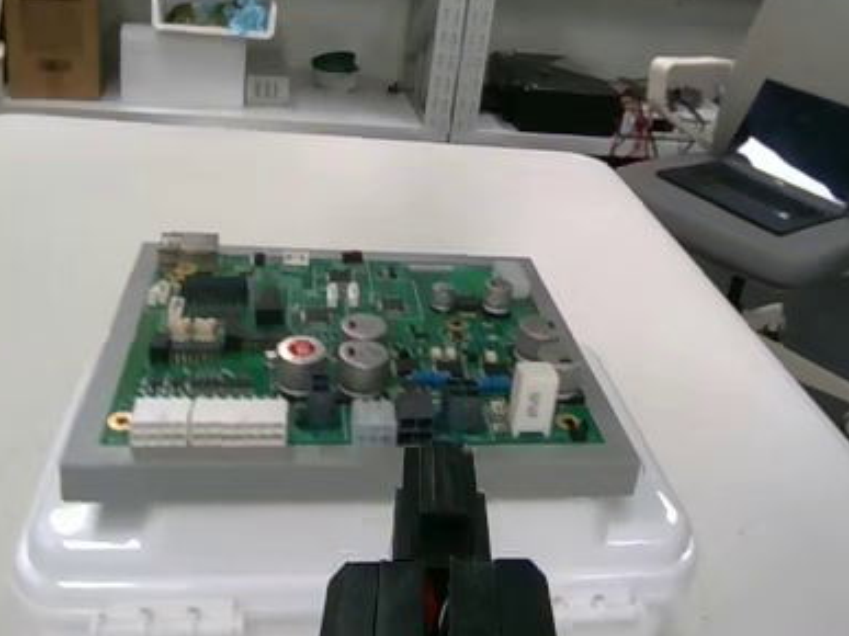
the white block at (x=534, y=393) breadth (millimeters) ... 16
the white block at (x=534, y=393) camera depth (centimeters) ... 30
